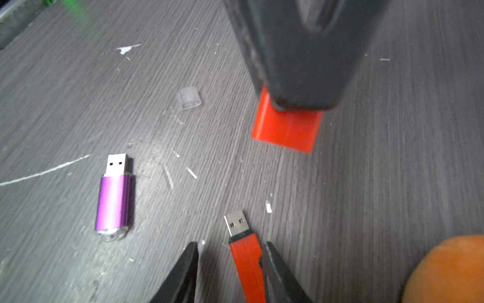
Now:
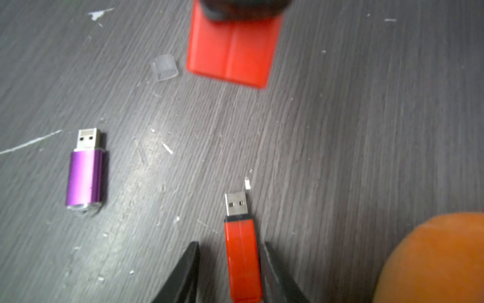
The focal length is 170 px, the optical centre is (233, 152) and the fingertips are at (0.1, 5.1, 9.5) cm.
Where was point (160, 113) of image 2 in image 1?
[184, 139]
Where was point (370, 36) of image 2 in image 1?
[369, 73]
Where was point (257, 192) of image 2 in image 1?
[278, 215]
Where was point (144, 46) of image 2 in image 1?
[168, 78]
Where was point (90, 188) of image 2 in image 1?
[119, 212]
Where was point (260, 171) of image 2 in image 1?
[279, 195]
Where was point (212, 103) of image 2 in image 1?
[232, 131]
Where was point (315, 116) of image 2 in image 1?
[326, 143]
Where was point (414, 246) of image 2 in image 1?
[433, 267]
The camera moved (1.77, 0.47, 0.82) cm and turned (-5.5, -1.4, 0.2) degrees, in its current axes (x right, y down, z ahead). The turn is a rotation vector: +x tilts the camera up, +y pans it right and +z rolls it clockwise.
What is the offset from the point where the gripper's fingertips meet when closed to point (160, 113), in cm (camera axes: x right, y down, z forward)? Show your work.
Match in image 1: (184, 139)
Lens distortion: small
Corrected for the turn = (184, 139) rotated by (5.5, 1.4, -0.2) degrees = (188, 123)
Disparity in x = 188 - 160 = 28 px
Pixels from centre = 188 - 233 = -45 px
Depth = (focal length · move right - pixels from centre · move ahead) / disparity = (170 · 1.77 - (-45) · 0.82) / 28 = (300.9 - (-36.9)) / 28 = 337.8 / 28 = 12.1 cm
Right of the camera ≈ -5.2 cm
Down from the camera ≈ -2.6 cm
From the fingertips = (right, down, depth) - fingertips = (-5.2, -2.6, 12.1) - (0.1, 5.1, 9.5) = (-5.3, -7.7, 2.6) cm
Between the fingers? no
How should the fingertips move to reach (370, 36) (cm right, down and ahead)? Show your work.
Match in image 1: (369, 73)
Lens distortion: small, but non-square pixels can throw off triangulation
Estimated depth ≈ 13.8 cm
Right of the camera ≈ 11.2 cm
Down from the camera ≈ -8.8 cm
From the fingertips = (right, down, depth) - fingertips = (11.2, -8.8, 13.8) - (0.1, 5.1, 9.5) = (11.1, -13.9, 4.3) cm
Between the fingers? no
